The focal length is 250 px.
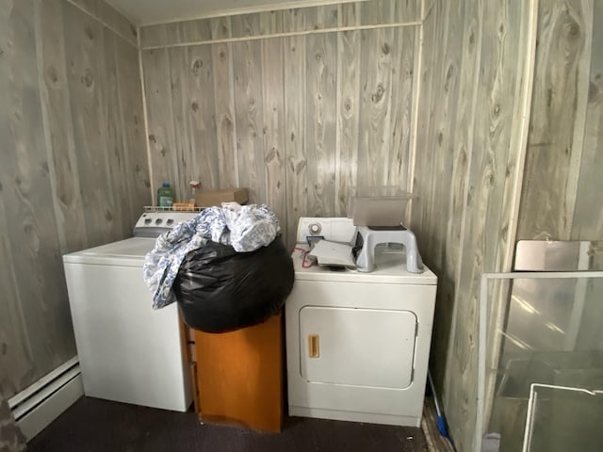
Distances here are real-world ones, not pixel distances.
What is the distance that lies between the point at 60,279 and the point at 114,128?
0.99m

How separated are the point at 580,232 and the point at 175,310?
160cm

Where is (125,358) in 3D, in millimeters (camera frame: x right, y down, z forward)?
(-927, 698, 1331)

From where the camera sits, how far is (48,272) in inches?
51.8

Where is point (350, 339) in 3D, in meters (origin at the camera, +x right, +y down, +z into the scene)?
(0.23, 0.53, 1.19)

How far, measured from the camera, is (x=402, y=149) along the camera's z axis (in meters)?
1.75

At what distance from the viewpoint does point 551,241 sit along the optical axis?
800 mm

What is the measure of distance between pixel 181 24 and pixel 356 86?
1333mm

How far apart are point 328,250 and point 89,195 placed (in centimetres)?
147

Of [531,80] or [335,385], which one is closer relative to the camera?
[531,80]

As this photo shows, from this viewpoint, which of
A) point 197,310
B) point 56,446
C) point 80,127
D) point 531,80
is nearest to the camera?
point 531,80

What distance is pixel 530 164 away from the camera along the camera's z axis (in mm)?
771

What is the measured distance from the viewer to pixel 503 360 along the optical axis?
0.89 metres

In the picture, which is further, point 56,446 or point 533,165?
point 56,446

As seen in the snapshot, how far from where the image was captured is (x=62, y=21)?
4.48 ft

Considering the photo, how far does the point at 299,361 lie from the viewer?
1.25 meters

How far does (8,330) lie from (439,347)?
2.09 metres

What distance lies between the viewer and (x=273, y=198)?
1.92 meters

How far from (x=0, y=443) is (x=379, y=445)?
1.56m

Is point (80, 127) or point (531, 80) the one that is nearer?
point (531, 80)

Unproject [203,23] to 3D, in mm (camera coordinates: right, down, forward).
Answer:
(-688, -1434, 1782)

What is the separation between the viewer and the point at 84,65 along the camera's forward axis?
1.48 m

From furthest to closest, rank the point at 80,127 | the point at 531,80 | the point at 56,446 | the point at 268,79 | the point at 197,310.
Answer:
1. the point at 268,79
2. the point at 80,127
3. the point at 56,446
4. the point at 197,310
5. the point at 531,80
